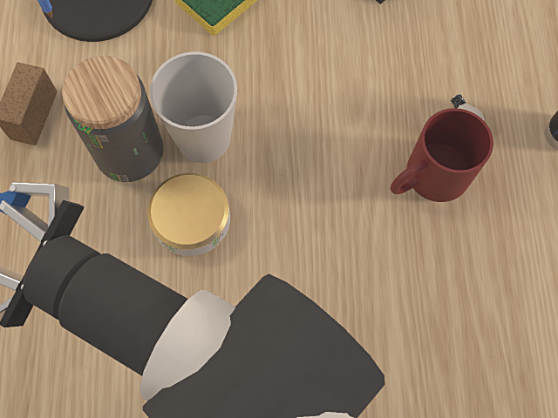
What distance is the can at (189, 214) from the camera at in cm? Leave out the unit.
72.7

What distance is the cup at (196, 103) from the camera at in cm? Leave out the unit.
77.8

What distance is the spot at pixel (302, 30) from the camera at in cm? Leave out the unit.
84.4

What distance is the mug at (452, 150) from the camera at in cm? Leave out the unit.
78.9

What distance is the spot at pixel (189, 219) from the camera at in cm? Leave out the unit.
72.6

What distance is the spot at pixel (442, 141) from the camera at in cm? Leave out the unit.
78.5

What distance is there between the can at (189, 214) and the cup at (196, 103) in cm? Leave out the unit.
13.3

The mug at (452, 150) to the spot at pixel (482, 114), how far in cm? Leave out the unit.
5.1

